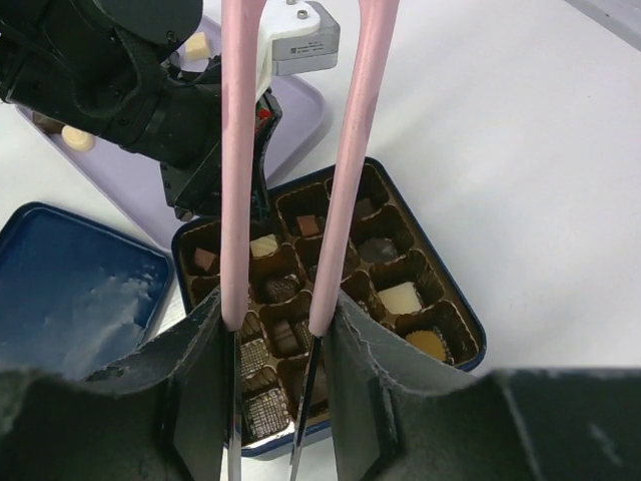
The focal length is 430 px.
Is the distance from the camera to pixel column 397, row 395 greater than the distance to pixel column 608, row 285? Return JSON. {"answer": false}
the depth at pixel column 433, row 297 (centimeters)? Return JSON. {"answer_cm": 33.3}
Report the depth value at pixel column 12, row 211. In centimeters, please. Return JSON. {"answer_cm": 42.0}
Can you tell how far pixel column 140, row 168 is from the camera (centimeters)? Return JSON. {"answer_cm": 42.8}
How far is pixel column 433, row 297 from pixel column 571, row 159 (centimeters)? Return JSON. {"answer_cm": 20.4}
Work out how far pixel column 532, row 281 is from the camera's viewpoint. In centimeters, please. Return JSON. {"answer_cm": 38.0}
